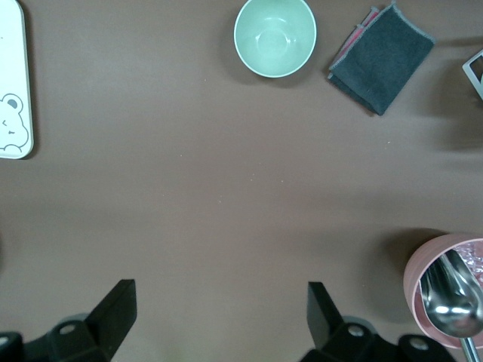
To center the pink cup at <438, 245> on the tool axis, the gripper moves 32.5 centimetres right and 7.5 centimetres down.
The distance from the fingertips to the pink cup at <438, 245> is 44.0 centimetres.
